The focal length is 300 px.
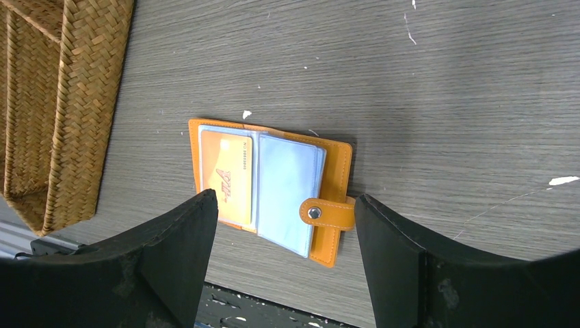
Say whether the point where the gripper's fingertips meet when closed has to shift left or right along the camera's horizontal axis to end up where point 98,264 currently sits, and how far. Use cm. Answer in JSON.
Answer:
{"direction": "left", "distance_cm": 3.5}

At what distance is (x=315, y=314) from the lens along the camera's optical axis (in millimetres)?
284

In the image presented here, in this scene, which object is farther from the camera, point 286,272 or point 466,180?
point 286,272

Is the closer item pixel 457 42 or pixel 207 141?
pixel 457 42

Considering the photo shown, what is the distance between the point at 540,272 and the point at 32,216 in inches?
19.64

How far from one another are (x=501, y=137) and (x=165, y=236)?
0.20m

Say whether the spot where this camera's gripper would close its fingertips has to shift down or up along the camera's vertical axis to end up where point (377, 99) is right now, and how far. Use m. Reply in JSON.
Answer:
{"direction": "up", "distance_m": 0.064}

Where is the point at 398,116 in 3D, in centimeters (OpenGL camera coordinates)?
(7.6, 3.4, -20.9)

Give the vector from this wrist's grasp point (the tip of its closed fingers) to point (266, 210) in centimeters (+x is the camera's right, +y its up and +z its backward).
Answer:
(-1.9, -2.3, -11.3)

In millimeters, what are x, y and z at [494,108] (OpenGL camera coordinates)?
(127, 36, -184)

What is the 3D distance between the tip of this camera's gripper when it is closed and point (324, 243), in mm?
107

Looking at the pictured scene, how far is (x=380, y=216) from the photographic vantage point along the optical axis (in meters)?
0.11

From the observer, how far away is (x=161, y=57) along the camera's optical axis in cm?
29.0

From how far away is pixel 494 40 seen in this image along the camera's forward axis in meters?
0.18

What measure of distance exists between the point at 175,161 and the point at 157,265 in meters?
0.25

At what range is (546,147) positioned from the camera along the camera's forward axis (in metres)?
0.18

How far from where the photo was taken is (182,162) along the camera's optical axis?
31.2cm

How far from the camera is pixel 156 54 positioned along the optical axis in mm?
292

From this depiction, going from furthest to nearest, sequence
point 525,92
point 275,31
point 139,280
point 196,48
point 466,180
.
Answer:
1. point 196,48
2. point 275,31
3. point 466,180
4. point 525,92
5. point 139,280

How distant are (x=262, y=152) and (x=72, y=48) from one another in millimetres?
195

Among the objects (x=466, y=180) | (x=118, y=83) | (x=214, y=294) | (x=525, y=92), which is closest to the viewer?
(x=525, y=92)

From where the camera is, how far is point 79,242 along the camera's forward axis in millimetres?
452

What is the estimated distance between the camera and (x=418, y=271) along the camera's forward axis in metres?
0.08

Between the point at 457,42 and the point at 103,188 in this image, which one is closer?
the point at 457,42

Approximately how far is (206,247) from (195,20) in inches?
8.58

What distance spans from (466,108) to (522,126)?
0.03 meters

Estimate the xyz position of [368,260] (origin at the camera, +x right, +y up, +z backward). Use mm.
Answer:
(32, -40, -123)
